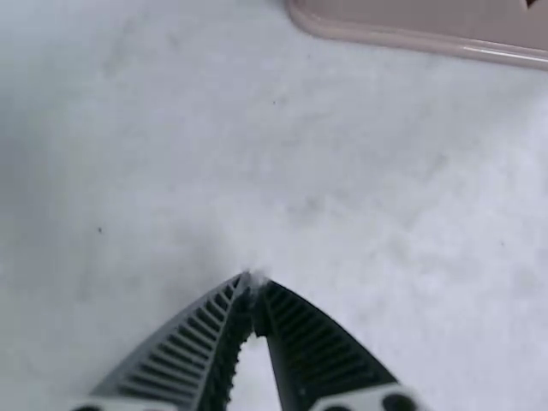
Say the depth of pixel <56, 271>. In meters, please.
Estimated at 0.13 m.
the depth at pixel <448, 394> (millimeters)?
Looks like 130 mm.
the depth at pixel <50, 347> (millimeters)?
The depth is 126 mm.
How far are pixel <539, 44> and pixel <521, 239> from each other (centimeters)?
Looks like 7 cm.
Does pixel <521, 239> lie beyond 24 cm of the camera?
no
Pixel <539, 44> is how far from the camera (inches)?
Around 6 in.
